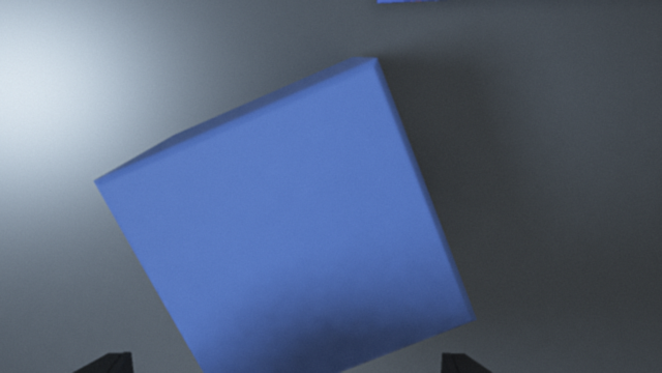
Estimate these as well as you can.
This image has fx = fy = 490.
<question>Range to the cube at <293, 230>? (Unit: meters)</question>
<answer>0.08 metres</answer>
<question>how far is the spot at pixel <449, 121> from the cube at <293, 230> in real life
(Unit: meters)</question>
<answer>0.07 metres</answer>
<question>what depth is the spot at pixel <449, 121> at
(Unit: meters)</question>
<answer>0.13 metres</answer>
